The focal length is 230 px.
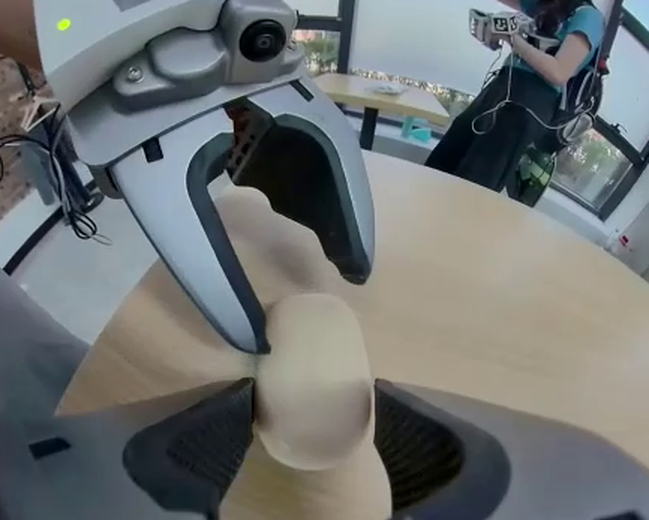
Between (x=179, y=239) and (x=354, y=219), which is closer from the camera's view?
(x=179, y=239)

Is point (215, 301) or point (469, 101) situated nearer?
point (215, 301)

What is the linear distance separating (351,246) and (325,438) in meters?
0.098

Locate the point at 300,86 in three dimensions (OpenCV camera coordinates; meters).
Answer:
(-0.013, -0.103, 0.116)

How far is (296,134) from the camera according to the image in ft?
0.391

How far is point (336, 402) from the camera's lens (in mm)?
69

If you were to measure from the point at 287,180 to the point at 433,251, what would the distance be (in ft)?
0.464

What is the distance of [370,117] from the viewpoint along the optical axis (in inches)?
40.08

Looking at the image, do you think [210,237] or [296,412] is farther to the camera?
[210,237]

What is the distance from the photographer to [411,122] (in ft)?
4.658

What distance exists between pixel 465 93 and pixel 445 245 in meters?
1.831

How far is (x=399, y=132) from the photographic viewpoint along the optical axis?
147.6 cm

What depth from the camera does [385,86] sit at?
852mm

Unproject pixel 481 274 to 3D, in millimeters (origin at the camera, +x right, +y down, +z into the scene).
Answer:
(144, 13, 185)

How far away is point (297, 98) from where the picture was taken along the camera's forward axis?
0.115 m

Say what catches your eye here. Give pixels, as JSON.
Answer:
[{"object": "soap", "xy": [314, 376]}, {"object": "person", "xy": [532, 51]}]

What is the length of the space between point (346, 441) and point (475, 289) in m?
0.166

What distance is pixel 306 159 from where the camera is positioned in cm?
12.9
